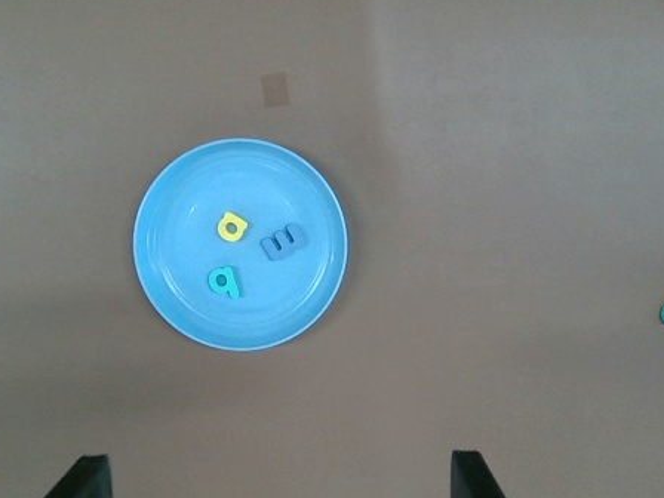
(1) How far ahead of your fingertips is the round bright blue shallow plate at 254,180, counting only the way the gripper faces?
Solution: 15.4 inches
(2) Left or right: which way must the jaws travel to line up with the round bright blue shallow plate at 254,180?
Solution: left
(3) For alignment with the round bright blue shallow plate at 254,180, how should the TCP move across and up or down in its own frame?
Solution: 2.1 inches to the left; 3.6 inches up
